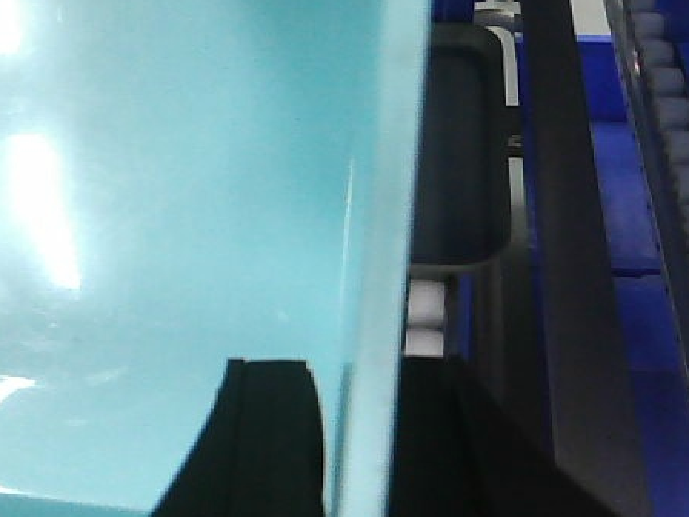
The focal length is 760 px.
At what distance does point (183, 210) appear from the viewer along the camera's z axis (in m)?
0.19

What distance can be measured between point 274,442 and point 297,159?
0.11 m

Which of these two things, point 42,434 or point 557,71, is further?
point 557,71

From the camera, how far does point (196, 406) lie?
0.19 meters

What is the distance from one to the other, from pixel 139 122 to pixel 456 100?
0.38 meters

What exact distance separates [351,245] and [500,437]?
0.10 metres

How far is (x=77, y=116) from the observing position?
18.3 cm

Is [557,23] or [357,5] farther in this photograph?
[557,23]

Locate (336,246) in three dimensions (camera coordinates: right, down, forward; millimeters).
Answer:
(-2, -3, 188)

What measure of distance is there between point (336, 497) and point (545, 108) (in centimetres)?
43.4

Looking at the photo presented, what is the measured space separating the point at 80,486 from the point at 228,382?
0.12m

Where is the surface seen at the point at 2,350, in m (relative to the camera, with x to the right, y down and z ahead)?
(-0.084, 0.022, 0.190)

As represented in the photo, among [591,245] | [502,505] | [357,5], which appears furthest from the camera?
[591,245]

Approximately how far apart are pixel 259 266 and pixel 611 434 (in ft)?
0.73

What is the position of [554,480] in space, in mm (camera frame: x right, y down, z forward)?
(21, 22, 78)

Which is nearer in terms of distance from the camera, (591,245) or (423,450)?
(423,450)

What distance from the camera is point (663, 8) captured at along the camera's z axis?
0.57 meters

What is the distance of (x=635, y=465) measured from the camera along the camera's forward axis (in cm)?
33.8

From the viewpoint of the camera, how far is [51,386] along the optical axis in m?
0.19

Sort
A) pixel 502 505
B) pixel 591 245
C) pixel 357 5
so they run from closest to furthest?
pixel 502 505 → pixel 357 5 → pixel 591 245

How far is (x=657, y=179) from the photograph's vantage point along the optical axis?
502mm

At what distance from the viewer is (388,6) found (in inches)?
3.44

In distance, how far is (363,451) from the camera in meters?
0.07
